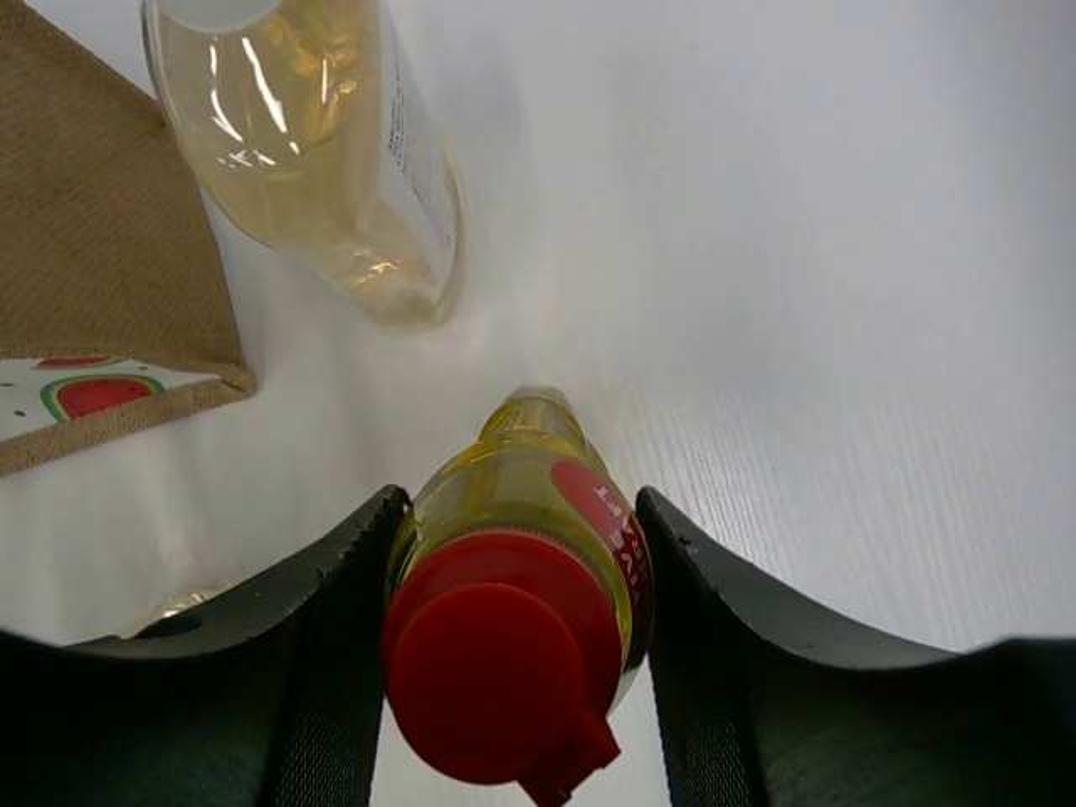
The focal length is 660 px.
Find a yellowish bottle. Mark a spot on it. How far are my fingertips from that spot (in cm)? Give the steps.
Where the fingertips would meet: at (521, 498), depth: about 14.9 cm
Yellowish bottle: at (516, 634), depth: about 8.3 cm
Ahead = object depth - fingertip depth = 8.3 - 14.9 = -6.6 cm
Right of the fingertips: about 0.1 cm
Down from the fingertips: about 0.8 cm
Distance = sqrt(ahead^2 + right^2 + down^2) = sqrt((-6.6)^2 + 0.1^2 + 0.8^2) = 6.6 cm
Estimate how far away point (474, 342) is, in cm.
28.8
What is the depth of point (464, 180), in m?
0.294
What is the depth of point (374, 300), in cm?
23.8
